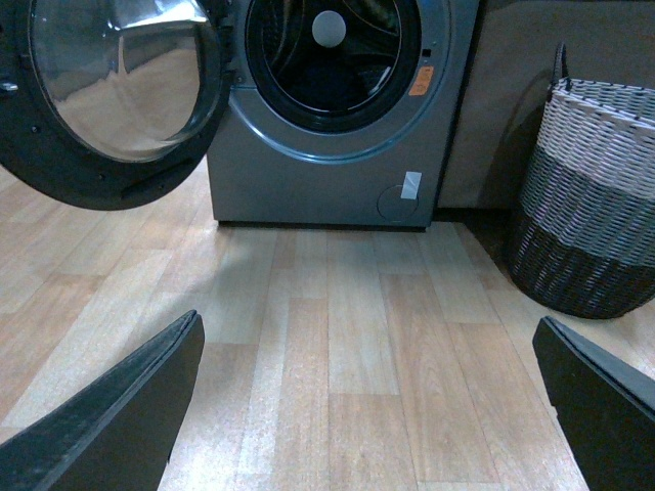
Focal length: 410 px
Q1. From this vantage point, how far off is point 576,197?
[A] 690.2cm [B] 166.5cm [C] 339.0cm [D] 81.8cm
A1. D

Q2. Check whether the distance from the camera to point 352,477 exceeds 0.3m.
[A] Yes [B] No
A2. A

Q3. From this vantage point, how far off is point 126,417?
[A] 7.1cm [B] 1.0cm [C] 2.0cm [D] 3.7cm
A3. A

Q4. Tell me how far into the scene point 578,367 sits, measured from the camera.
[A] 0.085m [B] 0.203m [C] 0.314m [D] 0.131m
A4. A

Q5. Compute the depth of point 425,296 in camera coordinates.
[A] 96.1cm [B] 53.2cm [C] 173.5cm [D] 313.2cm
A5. A

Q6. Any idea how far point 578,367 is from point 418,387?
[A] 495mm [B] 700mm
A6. B

